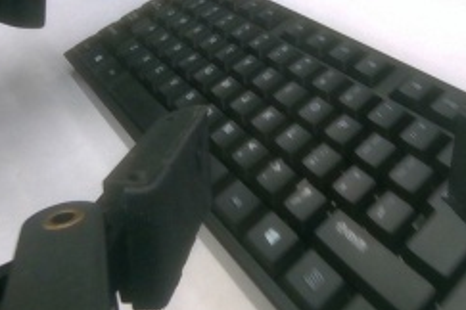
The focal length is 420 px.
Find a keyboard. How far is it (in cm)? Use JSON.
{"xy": [330, 119], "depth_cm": 20.1}
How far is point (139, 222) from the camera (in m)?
0.066
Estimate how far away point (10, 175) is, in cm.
24.4
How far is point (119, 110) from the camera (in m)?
0.244
